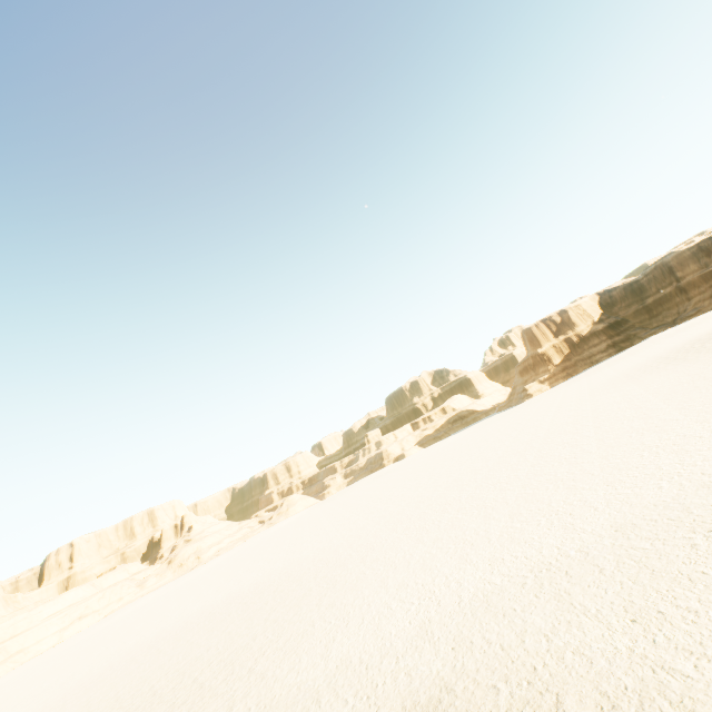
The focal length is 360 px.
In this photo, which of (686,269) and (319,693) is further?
(686,269)

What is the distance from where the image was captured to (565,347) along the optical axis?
79812 millimetres

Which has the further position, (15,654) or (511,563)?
(15,654)

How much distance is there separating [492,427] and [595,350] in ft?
116

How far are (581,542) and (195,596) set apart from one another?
41.5 metres

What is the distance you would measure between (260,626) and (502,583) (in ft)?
40.8

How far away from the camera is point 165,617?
3353 centimetres

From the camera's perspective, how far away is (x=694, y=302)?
225 ft

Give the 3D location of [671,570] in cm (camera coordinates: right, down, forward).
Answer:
(616, 419, 696)

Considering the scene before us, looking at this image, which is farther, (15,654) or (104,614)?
(104,614)

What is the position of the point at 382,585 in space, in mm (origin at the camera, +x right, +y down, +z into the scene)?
(1016, 8929, 13836)

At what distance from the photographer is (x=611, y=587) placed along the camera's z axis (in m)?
7.31

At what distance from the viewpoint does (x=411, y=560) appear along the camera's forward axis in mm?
15070

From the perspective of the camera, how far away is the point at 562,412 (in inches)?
1417

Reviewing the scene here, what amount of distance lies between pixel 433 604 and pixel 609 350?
8174cm

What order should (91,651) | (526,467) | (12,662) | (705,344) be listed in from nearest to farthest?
(526,467) < (705,344) < (91,651) < (12,662)

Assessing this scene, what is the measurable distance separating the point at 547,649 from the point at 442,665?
2.30 m

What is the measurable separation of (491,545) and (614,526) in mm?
4136

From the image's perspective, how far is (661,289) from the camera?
7438 centimetres

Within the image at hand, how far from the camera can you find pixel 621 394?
29.1 meters

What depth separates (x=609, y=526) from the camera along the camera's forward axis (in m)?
9.71

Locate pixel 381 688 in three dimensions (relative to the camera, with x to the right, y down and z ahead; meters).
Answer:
(0.55, 7.31, 7.84)

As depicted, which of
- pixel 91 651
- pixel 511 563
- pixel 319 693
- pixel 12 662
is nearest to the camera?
pixel 319 693
